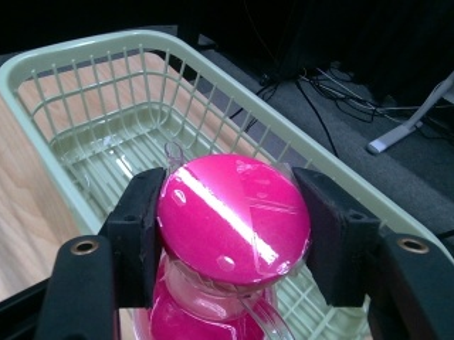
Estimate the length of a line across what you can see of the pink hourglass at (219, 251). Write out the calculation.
Actual size ≈ 3.4 cm
Endpoints: (164, 242), (295, 265)
Apparent size = √((295 - 164)² + (265 - 242)²) = 133 px
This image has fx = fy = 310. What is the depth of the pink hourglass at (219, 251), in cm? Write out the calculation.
Distance from the camera = focal length × actual size / apparent size = 310 × 3.4 / 133 = 7.9 cm
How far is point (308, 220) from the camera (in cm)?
8.7
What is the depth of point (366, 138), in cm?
161.8
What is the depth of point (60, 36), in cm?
139.5
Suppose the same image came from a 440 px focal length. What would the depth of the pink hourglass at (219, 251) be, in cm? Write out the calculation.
Distance from the camera = focal length × actual size / apparent size = 440 × 3.4 / 133 = 11.2 cm
